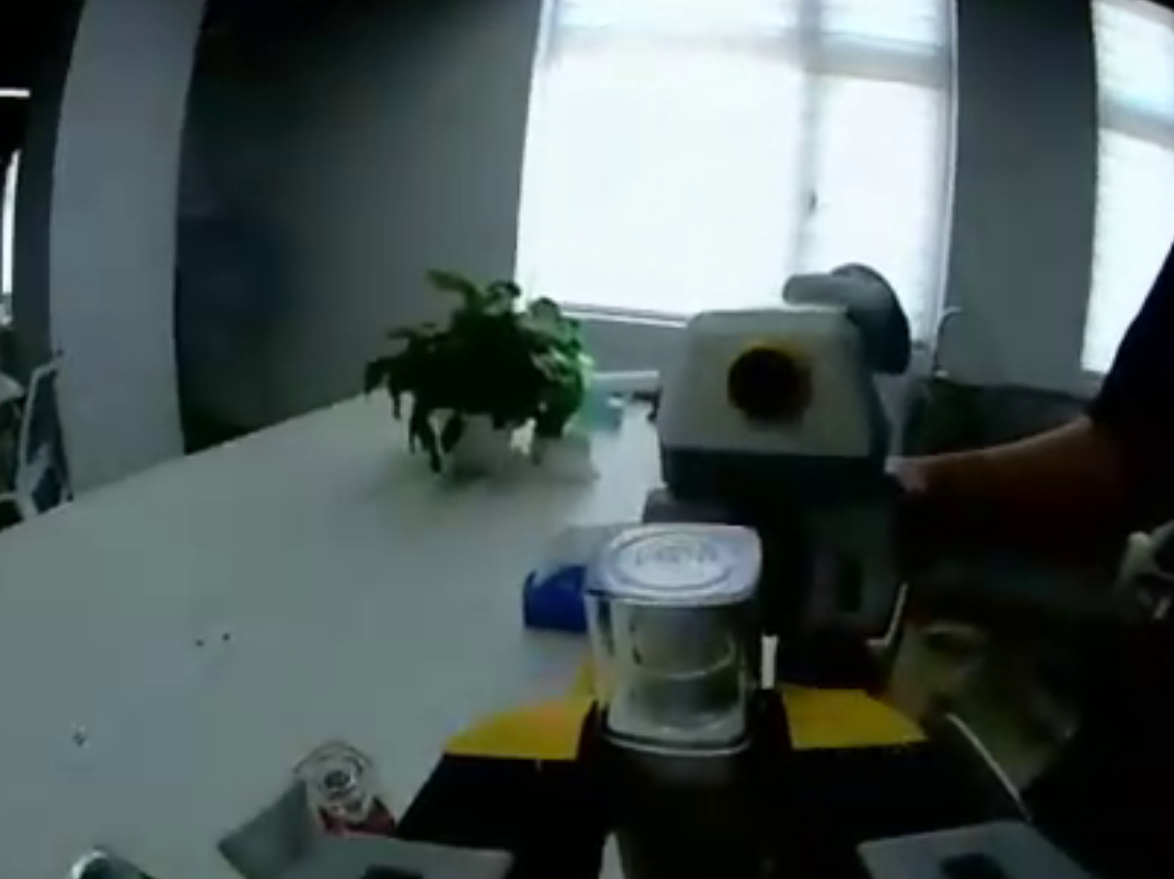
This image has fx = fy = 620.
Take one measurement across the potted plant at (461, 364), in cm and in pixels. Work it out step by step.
Actual span: about 34.5 cm
Endpoints: (407, 327), (560, 431)
Apparent span = sqrt((560 - 407)^2 + (431 - 327)^2) = 185 px
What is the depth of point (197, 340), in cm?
296.9
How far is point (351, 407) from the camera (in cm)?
143.7
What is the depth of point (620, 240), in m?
2.527
